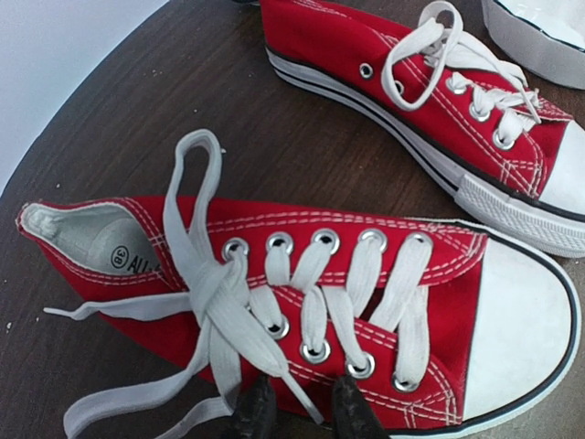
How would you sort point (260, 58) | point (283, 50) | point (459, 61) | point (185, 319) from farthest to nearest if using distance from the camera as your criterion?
point (260, 58), point (283, 50), point (459, 61), point (185, 319)

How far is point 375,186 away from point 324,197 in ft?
0.093

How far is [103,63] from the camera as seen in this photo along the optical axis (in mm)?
299

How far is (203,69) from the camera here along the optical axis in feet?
0.765

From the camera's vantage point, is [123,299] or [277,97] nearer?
[123,299]

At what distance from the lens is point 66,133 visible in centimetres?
25.6

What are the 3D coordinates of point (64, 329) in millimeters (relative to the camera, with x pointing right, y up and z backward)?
(-168, -72, -167)

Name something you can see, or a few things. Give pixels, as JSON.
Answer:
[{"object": "loose lace", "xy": [274, 361]}]

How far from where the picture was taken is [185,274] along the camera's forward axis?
9.1 centimetres

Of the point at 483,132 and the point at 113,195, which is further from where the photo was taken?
the point at 113,195

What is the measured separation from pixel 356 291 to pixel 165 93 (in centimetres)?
23.4

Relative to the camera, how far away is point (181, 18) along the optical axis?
0.292 metres

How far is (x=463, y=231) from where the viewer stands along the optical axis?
0.335 feet

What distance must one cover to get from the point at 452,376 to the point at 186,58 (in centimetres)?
31.1

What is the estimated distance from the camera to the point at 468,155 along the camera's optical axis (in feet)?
0.385

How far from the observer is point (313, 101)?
0.191m

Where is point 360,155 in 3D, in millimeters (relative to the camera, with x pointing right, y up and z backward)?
(34, 42, -169)

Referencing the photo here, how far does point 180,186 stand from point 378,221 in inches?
5.32
